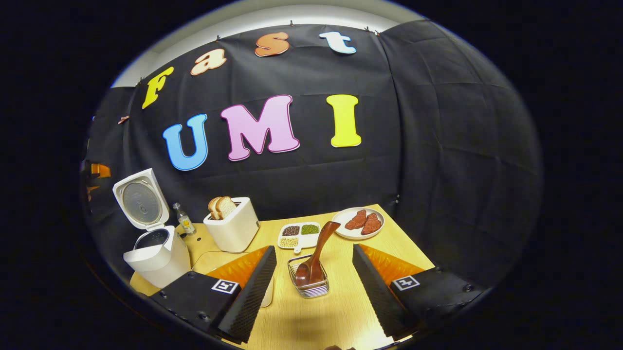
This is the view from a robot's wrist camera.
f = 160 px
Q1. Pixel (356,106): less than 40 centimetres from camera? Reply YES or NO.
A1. NO

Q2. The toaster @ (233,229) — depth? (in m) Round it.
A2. 0.44 metres

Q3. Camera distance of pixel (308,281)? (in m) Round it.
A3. 0.25 metres

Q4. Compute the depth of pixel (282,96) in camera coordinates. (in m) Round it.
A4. 0.62 metres

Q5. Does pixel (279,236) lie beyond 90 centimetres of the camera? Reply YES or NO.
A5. NO

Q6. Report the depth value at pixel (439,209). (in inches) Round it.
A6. 23 inches

